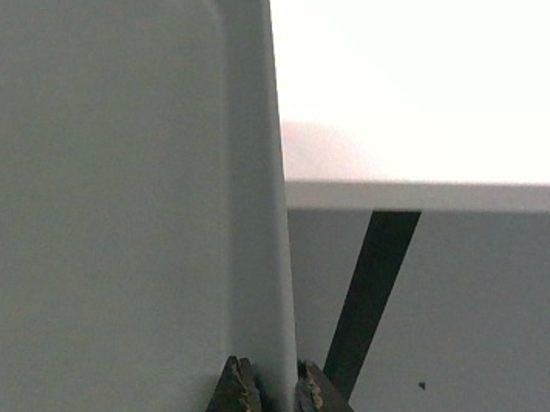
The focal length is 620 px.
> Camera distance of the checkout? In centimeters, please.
No checkout in view, so I can't say.
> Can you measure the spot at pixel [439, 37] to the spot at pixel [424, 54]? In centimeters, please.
Looks like 1.5 cm.
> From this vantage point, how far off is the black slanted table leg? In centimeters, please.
Depth: 64.4 cm.
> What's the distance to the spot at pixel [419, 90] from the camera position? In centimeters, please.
Maybe 27.2 cm.
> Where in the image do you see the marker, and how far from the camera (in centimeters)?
I don't see the marker anywhere in the frame.
